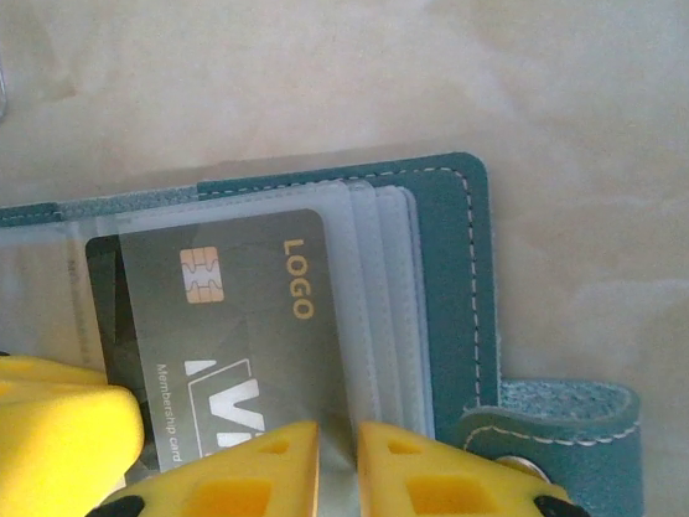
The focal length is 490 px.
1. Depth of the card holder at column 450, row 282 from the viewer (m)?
0.08
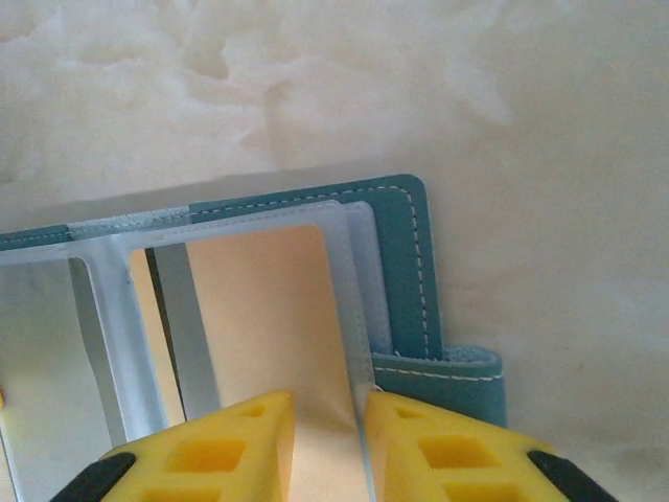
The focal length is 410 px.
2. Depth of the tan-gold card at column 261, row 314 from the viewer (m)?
0.10
